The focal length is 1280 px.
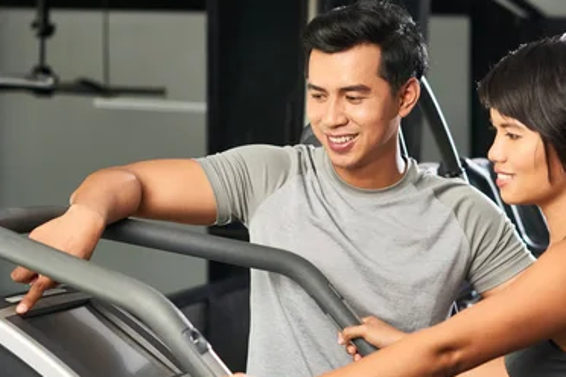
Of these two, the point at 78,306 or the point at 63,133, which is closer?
the point at 78,306

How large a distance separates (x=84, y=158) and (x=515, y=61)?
10115 mm

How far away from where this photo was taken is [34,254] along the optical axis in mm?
1507

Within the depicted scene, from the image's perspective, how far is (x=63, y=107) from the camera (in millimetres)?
11652

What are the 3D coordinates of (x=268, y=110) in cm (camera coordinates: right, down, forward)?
(-5, -25, 414)

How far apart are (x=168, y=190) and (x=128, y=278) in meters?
0.39

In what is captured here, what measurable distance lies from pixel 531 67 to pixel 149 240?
57 cm

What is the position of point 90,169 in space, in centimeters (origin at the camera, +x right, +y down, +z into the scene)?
(-168, -17, 1136)

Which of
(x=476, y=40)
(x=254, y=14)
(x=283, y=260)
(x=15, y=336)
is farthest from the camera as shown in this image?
(x=476, y=40)

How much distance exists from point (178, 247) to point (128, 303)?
12.0 inches

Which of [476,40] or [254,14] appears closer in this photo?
[254,14]

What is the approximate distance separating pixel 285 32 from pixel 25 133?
26.0 ft

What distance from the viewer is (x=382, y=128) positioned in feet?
5.92

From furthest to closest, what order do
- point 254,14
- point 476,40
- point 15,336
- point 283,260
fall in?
1. point 476,40
2. point 254,14
3. point 283,260
4. point 15,336

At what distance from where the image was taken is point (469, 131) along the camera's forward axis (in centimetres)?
1013

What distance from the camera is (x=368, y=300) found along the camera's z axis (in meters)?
1.77

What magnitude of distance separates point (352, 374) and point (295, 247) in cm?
42

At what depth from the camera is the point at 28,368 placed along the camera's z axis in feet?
4.63

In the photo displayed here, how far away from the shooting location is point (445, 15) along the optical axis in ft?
33.3

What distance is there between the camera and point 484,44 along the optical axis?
9638mm

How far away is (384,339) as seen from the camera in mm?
1660

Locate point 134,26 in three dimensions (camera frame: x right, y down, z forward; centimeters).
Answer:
(-128, -140, 1122)

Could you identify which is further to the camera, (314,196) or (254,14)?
(254,14)
